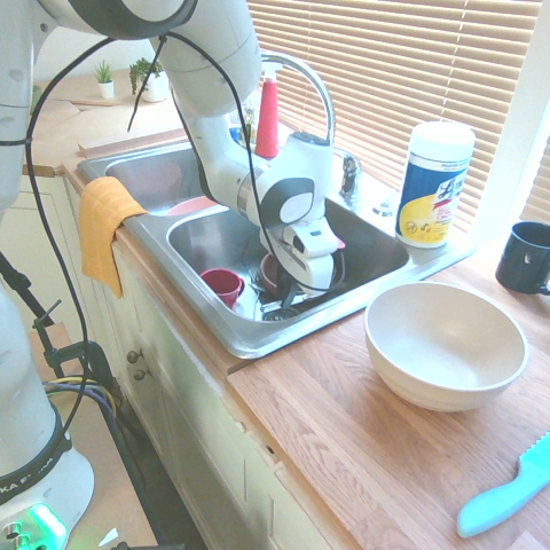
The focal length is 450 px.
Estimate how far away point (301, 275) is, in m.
0.79
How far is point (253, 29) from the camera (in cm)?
47.7
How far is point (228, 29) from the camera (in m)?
0.44
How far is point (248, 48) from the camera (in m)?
0.47
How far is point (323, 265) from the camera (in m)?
0.76
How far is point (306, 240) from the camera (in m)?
0.74
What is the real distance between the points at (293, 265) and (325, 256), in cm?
7.4
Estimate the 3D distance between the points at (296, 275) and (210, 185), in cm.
22.6
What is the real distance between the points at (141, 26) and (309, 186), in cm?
38.9
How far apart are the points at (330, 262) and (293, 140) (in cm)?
21.1
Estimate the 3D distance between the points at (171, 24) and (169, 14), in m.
0.01
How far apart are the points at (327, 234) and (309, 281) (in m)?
0.09
